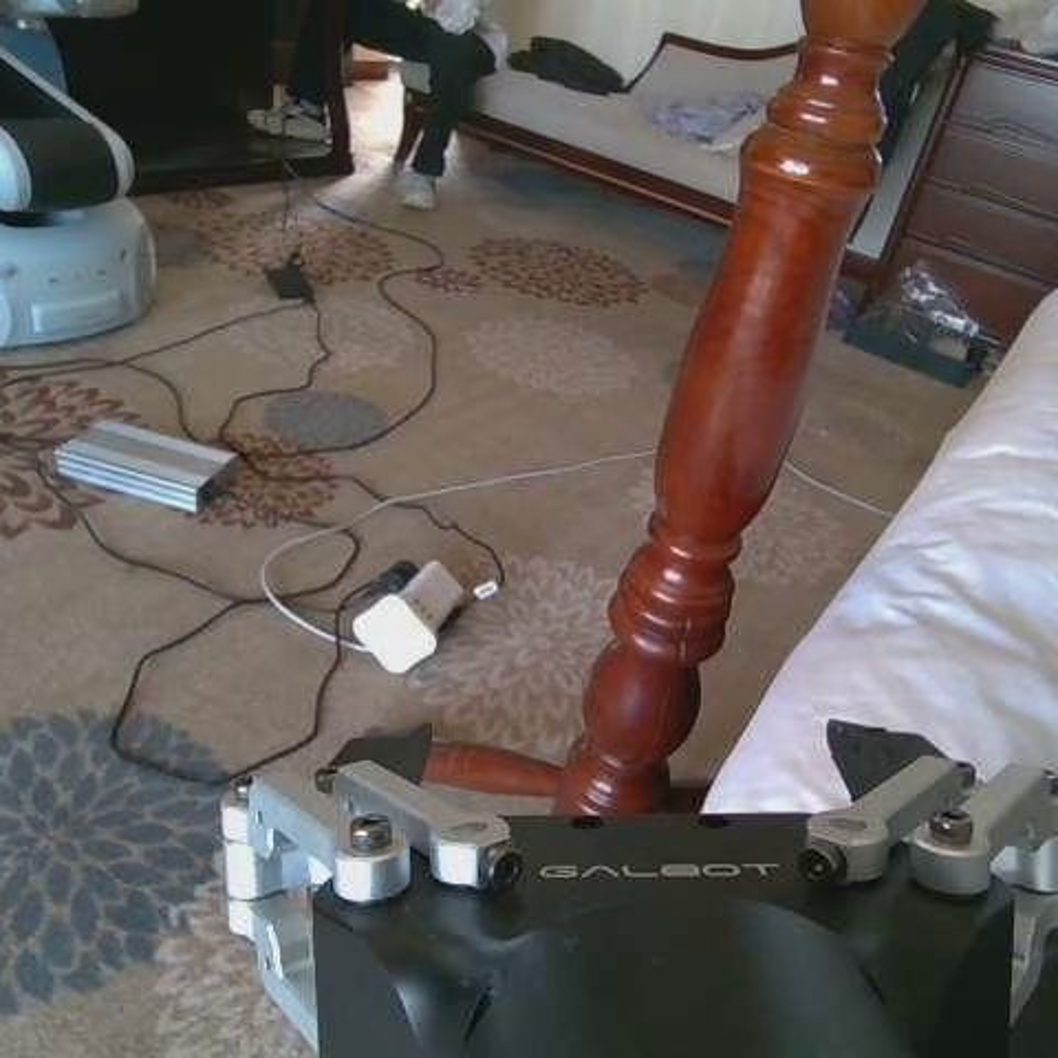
real distance the red-brown pole to the silver power brick: 118 centimeters
required jaw opening for the white plug: 10 centimeters
Euclidean distance the white plug to the bed: 85 centimeters
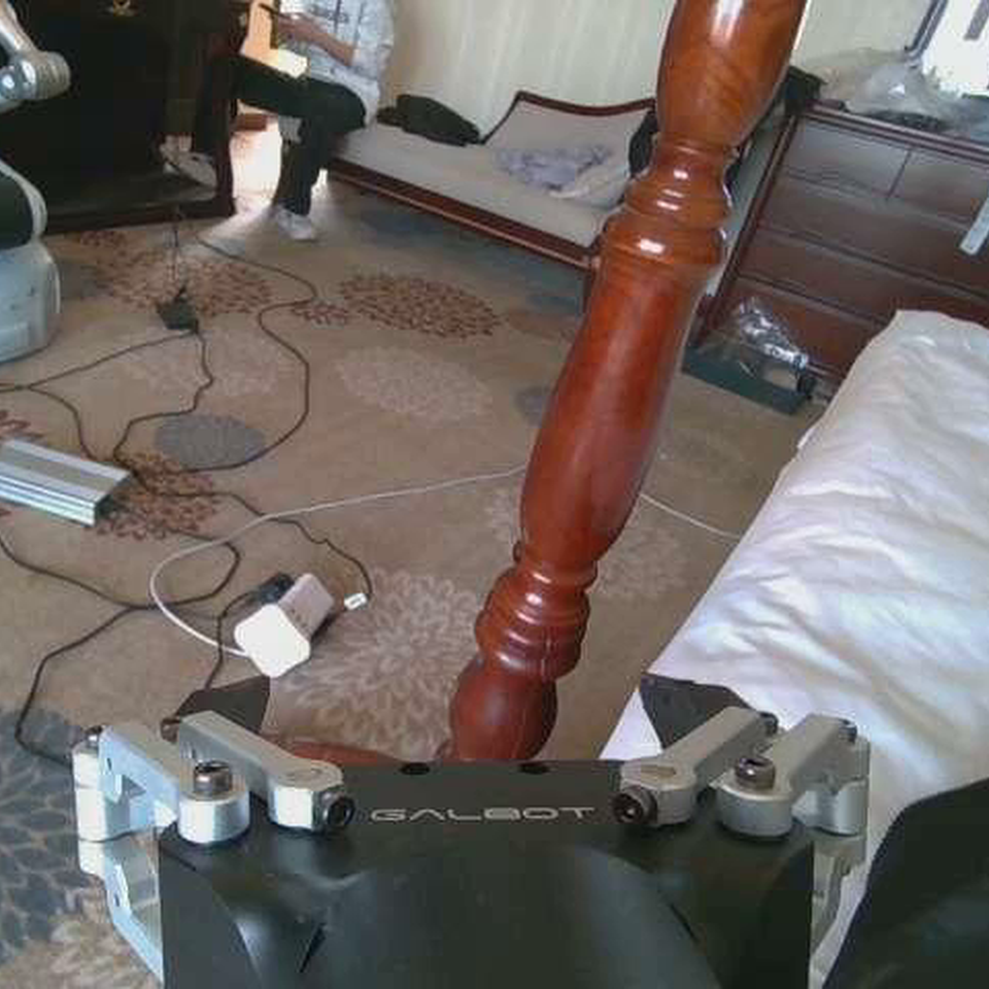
real distance the white adapter to the pole: 76 centimeters
required jaw opening for the white adapter: 9 centimeters
Euclidean distance the sofa to the grey power box: 220 centimeters
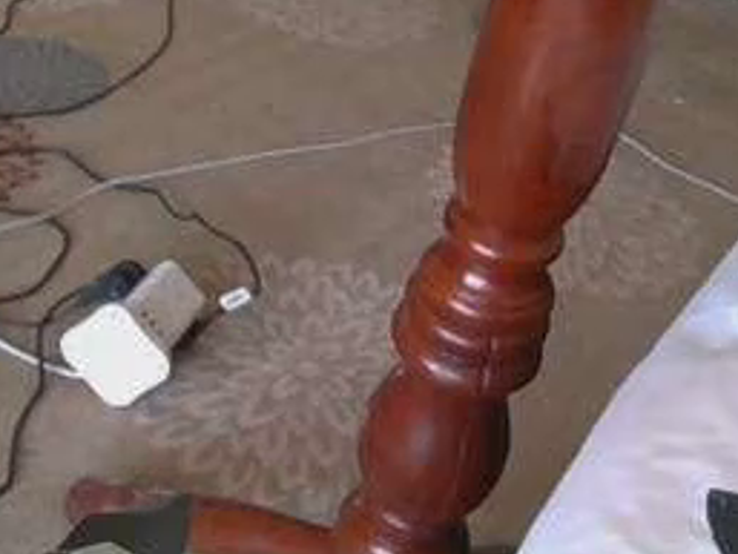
required jaw opening for the white power adapter: 10 centimeters
